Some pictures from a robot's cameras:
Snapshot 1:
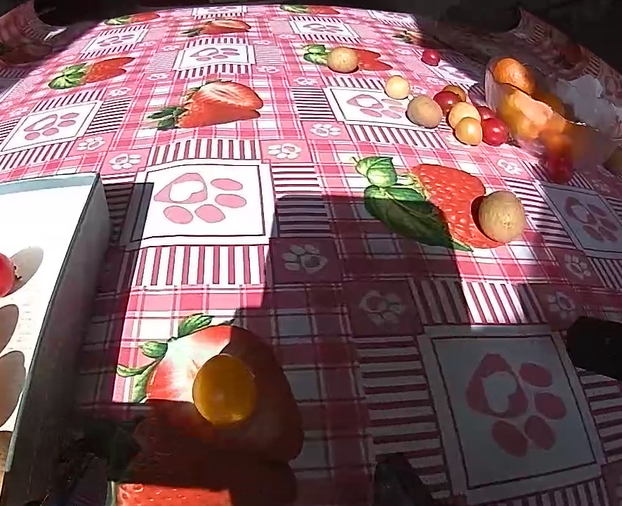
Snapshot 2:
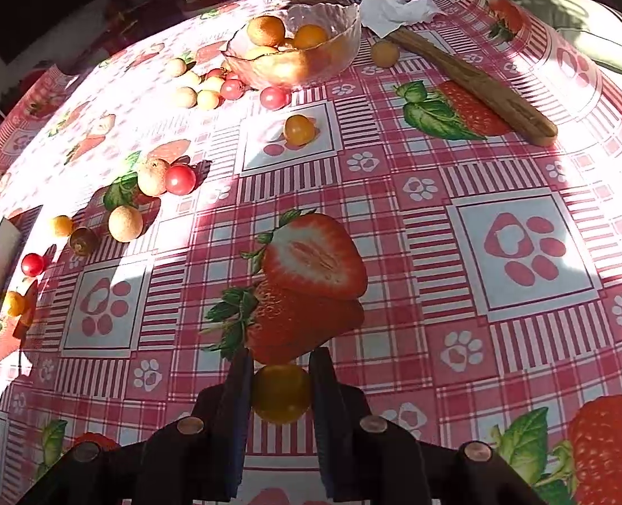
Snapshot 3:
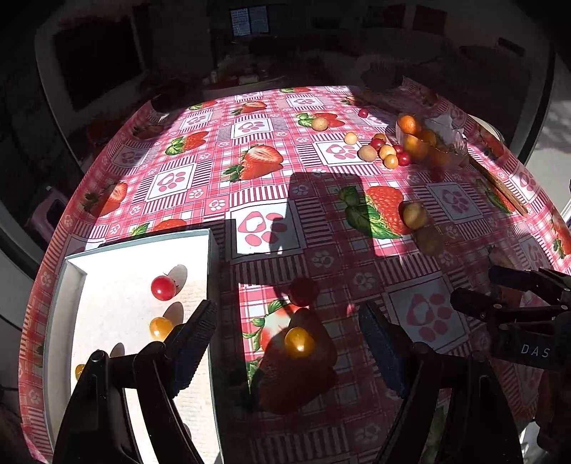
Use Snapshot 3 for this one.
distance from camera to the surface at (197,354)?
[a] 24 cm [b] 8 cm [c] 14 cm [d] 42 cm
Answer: b
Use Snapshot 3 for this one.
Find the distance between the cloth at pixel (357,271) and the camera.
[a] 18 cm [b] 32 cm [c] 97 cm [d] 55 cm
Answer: a
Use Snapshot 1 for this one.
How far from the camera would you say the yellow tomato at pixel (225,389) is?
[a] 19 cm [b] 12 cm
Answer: b
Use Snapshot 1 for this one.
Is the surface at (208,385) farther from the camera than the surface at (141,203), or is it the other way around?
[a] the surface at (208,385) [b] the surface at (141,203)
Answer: b
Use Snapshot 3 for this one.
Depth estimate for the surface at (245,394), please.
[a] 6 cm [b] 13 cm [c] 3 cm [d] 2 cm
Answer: b
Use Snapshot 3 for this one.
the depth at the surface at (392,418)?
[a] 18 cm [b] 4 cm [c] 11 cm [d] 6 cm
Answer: c
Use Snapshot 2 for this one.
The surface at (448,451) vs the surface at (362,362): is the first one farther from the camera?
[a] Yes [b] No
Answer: b
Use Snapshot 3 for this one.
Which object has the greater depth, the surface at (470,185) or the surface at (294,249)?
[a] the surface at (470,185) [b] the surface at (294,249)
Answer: a
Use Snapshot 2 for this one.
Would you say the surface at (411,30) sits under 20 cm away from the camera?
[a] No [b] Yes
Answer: a
